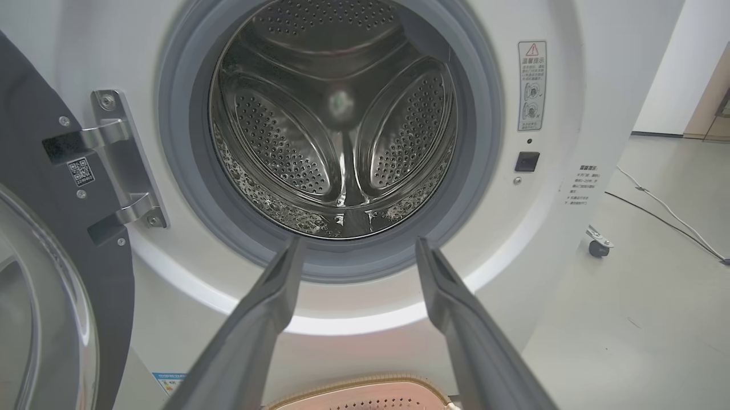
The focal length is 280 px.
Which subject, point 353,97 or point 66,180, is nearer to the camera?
point 66,180

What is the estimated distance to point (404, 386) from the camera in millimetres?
392

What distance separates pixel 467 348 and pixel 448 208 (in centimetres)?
26.1

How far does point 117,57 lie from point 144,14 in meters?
0.043

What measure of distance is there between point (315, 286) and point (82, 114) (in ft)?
0.932

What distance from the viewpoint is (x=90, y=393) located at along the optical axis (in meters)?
0.150

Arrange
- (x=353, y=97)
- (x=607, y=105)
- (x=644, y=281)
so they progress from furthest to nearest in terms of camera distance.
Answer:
(x=644, y=281), (x=353, y=97), (x=607, y=105)

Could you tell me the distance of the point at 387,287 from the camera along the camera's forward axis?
358 mm

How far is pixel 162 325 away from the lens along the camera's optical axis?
13.22 inches

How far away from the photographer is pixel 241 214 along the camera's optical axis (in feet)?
1.080

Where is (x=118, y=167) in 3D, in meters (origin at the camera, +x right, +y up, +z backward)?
(-0.222, 0.036, -0.247)

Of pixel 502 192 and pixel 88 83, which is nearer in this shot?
pixel 88 83

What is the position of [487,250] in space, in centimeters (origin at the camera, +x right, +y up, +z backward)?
(15.4, -5.5, -33.7)

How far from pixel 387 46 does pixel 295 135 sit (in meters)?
0.257

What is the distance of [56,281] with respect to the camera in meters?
0.134

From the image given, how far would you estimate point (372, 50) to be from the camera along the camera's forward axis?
19.00 inches

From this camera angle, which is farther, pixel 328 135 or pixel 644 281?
pixel 644 281

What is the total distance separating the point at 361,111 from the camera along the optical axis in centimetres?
56.3

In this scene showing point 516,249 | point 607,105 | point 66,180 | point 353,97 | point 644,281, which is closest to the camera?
point 66,180

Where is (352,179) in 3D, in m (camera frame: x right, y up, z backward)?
(-0.020, 0.060, -0.654)

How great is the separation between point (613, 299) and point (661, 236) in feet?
1.794

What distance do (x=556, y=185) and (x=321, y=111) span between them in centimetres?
43.3

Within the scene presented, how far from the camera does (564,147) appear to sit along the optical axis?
265mm
